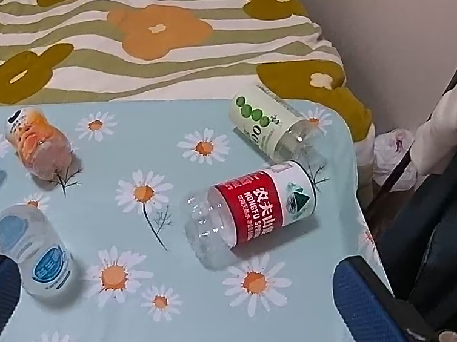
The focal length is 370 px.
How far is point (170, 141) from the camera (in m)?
0.463
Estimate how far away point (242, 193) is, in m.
0.332
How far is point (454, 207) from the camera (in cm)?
26.4
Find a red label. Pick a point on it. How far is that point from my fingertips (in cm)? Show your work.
Where the fingertips would meet: at (177, 256), depth ~ 12.9 cm
Red label: at (251, 196), depth ~ 33.0 cm
Ahead = object depth - fingertip depth = 33.0 - 12.9 = 20.1 cm
Right of the fingertips ~ 6.9 cm
Down from the fingertips ~ 0.2 cm
Distance = sqrt(ahead**2 + right**2 + down**2) = sqrt(20.1**2 + 6.9**2 + 0.2**2) = 21.3 cm
